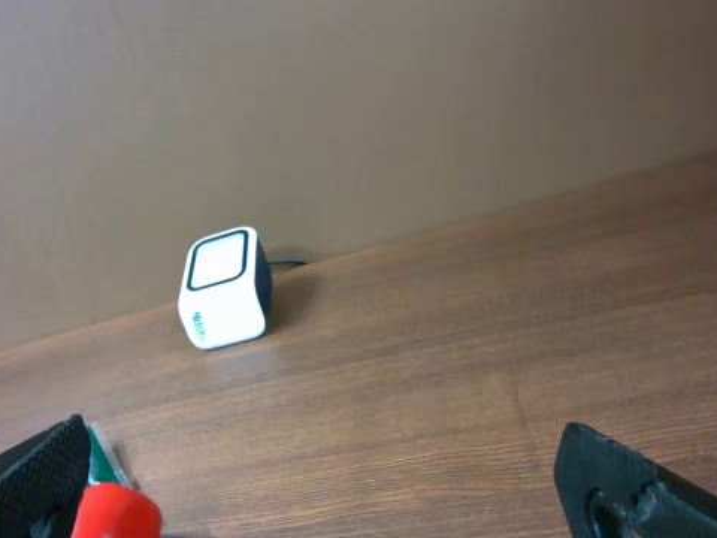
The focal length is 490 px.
**which one closer to camera, the point at (638, 205) or the point at (309, 472)?**
The point at (309, 472)

**Let me know the depth of the point at (539, 135).**
579 millimetres

**Find the depth of the point at (557, 208).**
579 millimetres

**How do the point at (111, 325) and the point at (50, 129) compare, which is closer to the camera?**
The point at (50, 129)

**Can you tell how far the point at (450, 471) is from the camera?**
304 millimetres

**If you stretched a string from the point at (309, 472) straight to the point at (557, 208), how long would it be?**
418 millimetres

